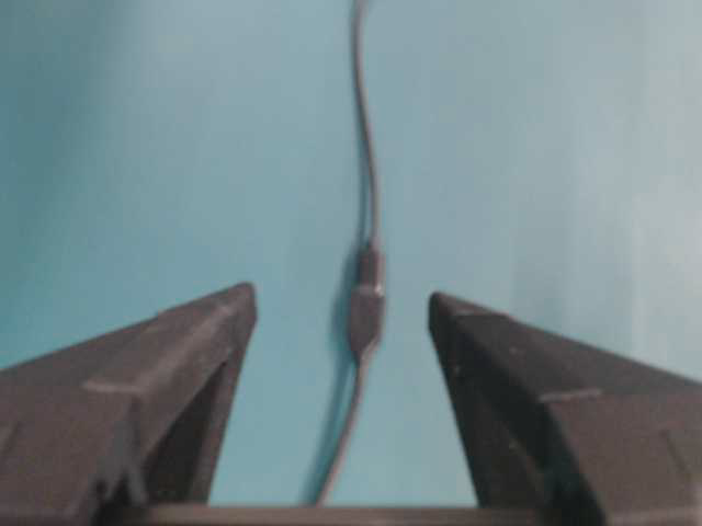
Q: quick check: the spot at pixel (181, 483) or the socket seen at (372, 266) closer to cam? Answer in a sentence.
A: Between the socket seen at (372, 266) and the spot at pixel (181, 483), the nearer to the camera turns out to be the spot at pixel (181, 483).
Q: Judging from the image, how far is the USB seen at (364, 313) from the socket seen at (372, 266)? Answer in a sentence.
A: The 3D distance between the USB seen at (364, 313) and the socket seen at (372, 266) comes to 0.9in.
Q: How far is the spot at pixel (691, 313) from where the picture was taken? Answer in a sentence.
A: As far as I can tell, the spot at pixel (691, 313) is 14.2in from the camera.
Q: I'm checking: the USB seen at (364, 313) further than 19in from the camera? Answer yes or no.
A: no
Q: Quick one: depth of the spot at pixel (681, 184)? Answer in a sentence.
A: The photo places the spot at pixel (681, 184) at a depth of 15.0in.
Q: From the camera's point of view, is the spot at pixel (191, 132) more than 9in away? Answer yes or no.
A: yes
